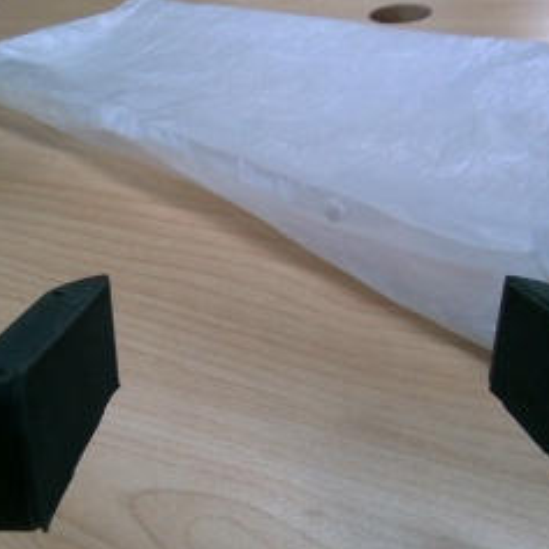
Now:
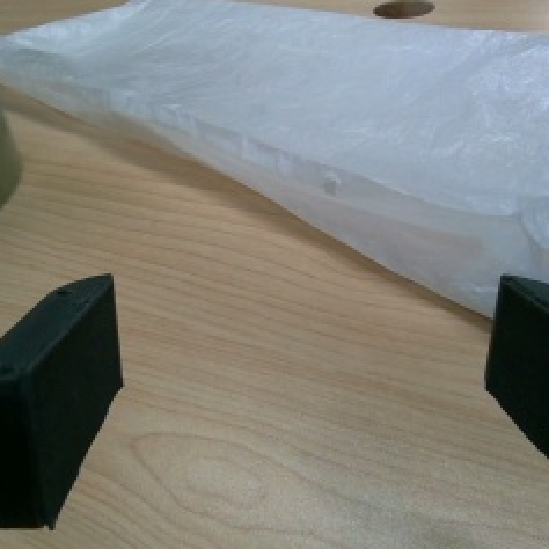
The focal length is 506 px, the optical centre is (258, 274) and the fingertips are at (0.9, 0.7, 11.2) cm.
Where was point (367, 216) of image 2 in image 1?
[372, 245]
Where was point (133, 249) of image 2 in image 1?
[126, 279]
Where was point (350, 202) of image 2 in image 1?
[354, 230]
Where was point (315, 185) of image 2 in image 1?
[317, 212]
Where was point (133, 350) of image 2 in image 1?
[128, 394]
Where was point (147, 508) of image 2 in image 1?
out of view
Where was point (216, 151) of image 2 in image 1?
[211, 173]
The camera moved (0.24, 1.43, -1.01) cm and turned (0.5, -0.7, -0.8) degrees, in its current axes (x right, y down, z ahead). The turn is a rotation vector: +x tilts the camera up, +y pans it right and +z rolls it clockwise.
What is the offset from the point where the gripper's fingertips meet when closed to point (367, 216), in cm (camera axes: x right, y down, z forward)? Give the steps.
In image 1: (372, 245)
Lens distortion: small
Without the rotation = (372, 245) rotated by (-0.5, 0.7, 0.8) degrees = (379, 251)
Parallax in y = 251 - 216 = 35 px
Pixels from centre = 251 - 274 = -23 px
Depth = (focal length * move down - pixels from centre * move ahead) / parallax = (506 * 1.43 - (-23) * (-1.01)) / 35 = (723.58 - 23.23) / 35 = 700.35 / 35 = 20.0 cm
Right of the camera = (x - centre x) * depth / focal length = (367 - 258) * 20.0 / 506 = 4.3 cm
Down from the camera = (y - centre y) * depth / focal length = (216 - 274) * 20.0 / 506 = -2.3 cm
Offset = (right, down, depth) - fingertips = (4.3, -2.3, 20.0) - (0.9, 0.7, 11.2) = (3.4, -3.0, 8.8) cm
Between the fingers? no
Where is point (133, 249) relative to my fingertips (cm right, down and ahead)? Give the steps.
In image 1: (126, 279)
Lens distortion: small
Without the rotation = (126, 279) rotated by (-0.5, 0.7, 0.8) degrees = (132, 282)
Parallax in y = 282 - 249 = 33 px
Pixels from centre = 282 - 274 = 8 px
Depth = (focal length * move down - pixels from centre * move ahead) / parallax = (506 * 1.43 - 8 * (-1.01)) / 33 = (723.58 - (-8.08)) / 33 = 731.66 / 33 = 22.2 cm
Right of the camera = (x - centre x) * depth / focal length = (133 - 258) * 22.2 / 506 = -5.5 cm
Down from the camera = (y - centre y) * depth / focal length = (249 - 274) * 22.2 / 506 = -1.1 cm
Offset = (right, down, depth) - fingertips = (-5.5, -1.1, 22.2) - (0.9, 0.7, 11.2) = (-6.4, -1.8, 11.0) cm
Between the fingers? no
